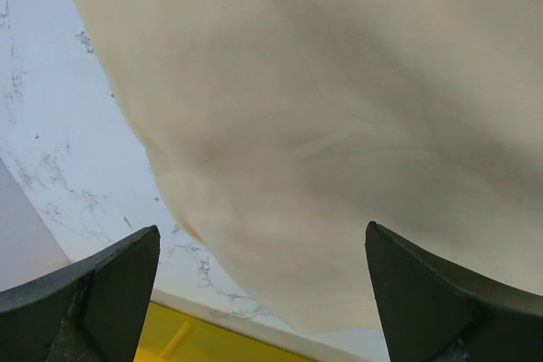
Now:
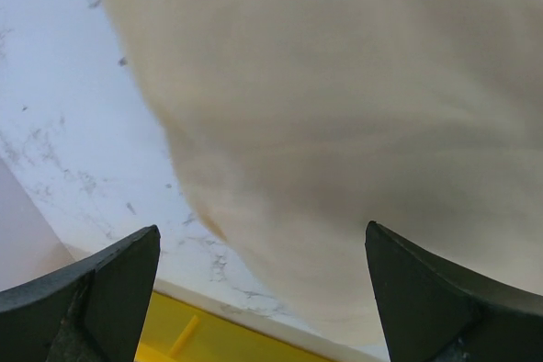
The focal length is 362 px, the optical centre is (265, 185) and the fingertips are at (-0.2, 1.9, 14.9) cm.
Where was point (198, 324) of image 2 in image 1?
[190, 329]
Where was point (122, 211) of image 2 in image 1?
[120, 225]
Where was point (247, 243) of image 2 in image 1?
[227, 249]
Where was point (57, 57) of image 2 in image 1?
[62, 93]
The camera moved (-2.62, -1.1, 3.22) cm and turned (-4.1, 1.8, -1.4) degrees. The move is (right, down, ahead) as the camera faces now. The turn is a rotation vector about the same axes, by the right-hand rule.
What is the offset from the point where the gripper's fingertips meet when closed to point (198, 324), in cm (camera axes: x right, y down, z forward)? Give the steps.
In image 1: (190, 329)
Lens distortion: small
With the camera's turn undone = (190, 329) rotated by (4.1, -1.8, 1.4) degrees = (177, 299)
Disparity in y = 299 − 324 = -25 px
Pixels from centre = 299 − 185 = 114 px
Depth = (focal length × move down − pixels from centre × move ahead) ÷ disparity = (362 × (-1.1) − 114 × 3.22) ÷ (-25) = (-398.2 − 367.08) ÷ (-25) = -765.28 ÷ (-25) = 30.6 cm
Right of the camera ≈ -5.6 cm
Down from the camera ≈ 11.9 cm
From the fingertips = (right, down, depth) − fingertips = (-5.6, 11.9, 30.6) − (-0.2, 1.9, 14.9) = (-5.4, 10.0, 15.7) cm
Is that point where the fingertips would close? no
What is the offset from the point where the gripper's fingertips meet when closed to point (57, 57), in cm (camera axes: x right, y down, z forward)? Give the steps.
In image 1: (62, 93)
Lens distortion: small, but there's too little parallax to triangulate reliably
Estimated depth ≈ 20.3 cm
Right of the camera ≈ -11.8 cm
Down from the camera ≈ -7.3 cm
From the fingertips = (right, down, depth) − fingertips = (-11.8, -7.3, 20.3) − (-0.2, 1.9, 14.9) = (-11.6, -9.2, 5.4) cm
Is that point where the fingertips would close? no
